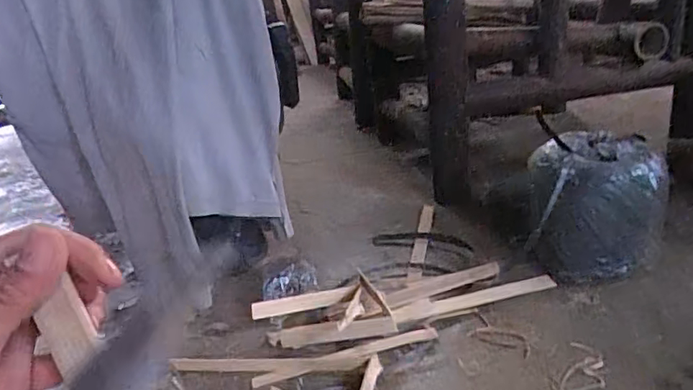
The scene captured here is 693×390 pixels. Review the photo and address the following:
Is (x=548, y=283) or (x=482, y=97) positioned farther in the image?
(x=482, y=97)

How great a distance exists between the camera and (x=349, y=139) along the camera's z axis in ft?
5.248

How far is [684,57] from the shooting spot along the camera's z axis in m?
1.049

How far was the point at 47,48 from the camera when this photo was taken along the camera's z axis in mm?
640

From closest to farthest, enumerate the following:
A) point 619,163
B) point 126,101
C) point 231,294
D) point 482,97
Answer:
point 126,101, point 619,163, point 231,294, point 482,97

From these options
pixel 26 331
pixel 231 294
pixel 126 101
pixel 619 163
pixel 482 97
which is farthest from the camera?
pixel 482 97

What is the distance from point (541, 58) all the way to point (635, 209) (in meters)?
0.502

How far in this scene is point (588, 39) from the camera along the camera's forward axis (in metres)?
1.080

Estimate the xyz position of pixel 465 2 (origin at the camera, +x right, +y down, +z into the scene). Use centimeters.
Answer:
(25.2, -40.7, 112.9)

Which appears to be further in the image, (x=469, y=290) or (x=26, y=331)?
(x=469, y=290)

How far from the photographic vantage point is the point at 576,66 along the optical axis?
44.18 inches

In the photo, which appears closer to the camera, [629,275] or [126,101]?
[126,101]

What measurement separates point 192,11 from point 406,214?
572 mm

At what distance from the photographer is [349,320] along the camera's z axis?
689 millimetres

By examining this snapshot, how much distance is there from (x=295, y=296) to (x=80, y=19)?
1.515 ft

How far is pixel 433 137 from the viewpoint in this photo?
4.676 feet

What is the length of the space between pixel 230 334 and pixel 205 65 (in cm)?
38.6

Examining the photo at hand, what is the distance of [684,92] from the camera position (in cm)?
108.8

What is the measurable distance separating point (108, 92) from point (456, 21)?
0.843m

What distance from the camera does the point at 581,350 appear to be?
64.4 centimetres

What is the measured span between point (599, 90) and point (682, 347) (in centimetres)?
67.9

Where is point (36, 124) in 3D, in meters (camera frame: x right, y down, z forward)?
(-0.402, -0.091, 0.691)

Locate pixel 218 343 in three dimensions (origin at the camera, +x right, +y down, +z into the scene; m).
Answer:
(-0.184, 0.215, 0.771)
